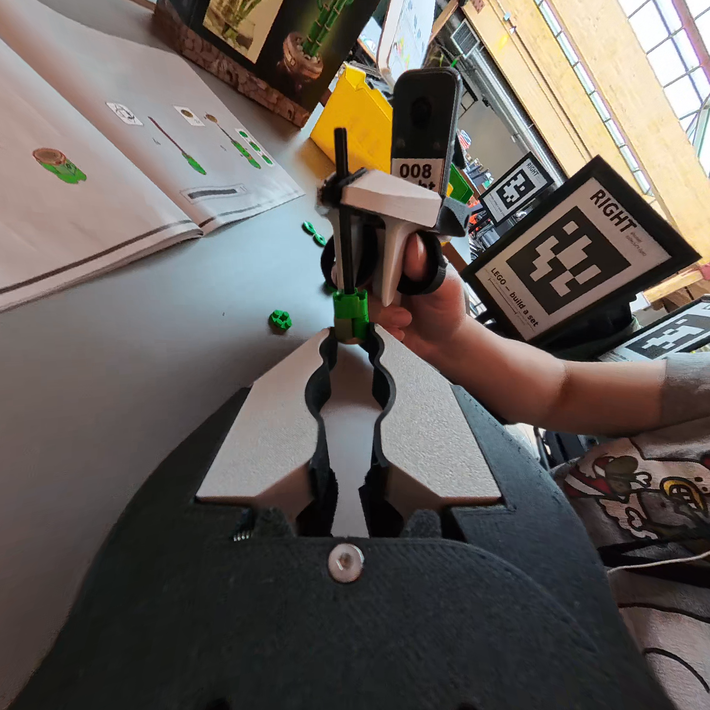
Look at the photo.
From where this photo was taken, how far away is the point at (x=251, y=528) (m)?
Estimated at 0.063 m.
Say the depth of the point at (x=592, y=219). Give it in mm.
Approximately 565 mm.
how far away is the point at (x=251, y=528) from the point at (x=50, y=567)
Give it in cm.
Estimated: 8.0 cm.
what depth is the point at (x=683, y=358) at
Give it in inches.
About 12.8 in from the camera.
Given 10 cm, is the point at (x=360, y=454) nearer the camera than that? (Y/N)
N
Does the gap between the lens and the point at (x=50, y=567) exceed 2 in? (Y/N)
Y
